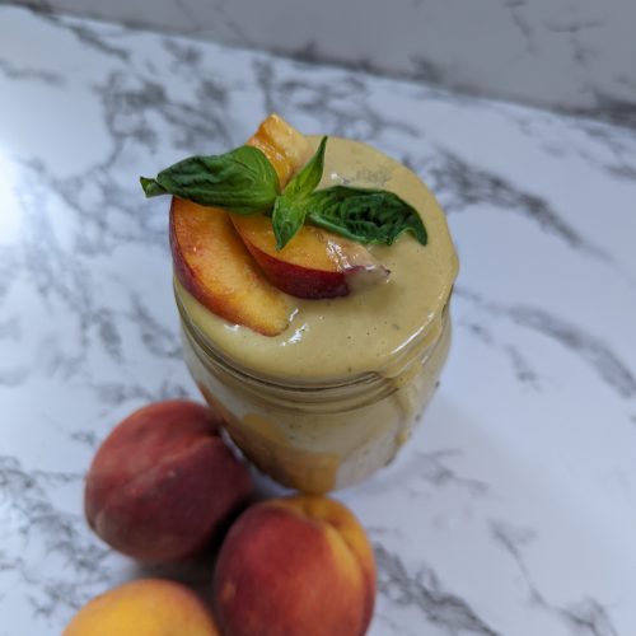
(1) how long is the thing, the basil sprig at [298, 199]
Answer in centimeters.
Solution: roughly 8.4 cm
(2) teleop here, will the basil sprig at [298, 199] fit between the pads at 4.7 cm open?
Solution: yes
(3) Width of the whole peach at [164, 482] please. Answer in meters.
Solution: roughly 0.056 m
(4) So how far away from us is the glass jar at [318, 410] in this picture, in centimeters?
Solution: roughly 39.2 cm
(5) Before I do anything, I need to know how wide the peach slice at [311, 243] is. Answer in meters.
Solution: roughly 0.021 m
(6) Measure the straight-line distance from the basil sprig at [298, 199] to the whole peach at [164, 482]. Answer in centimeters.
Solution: roughly 11.3 cm
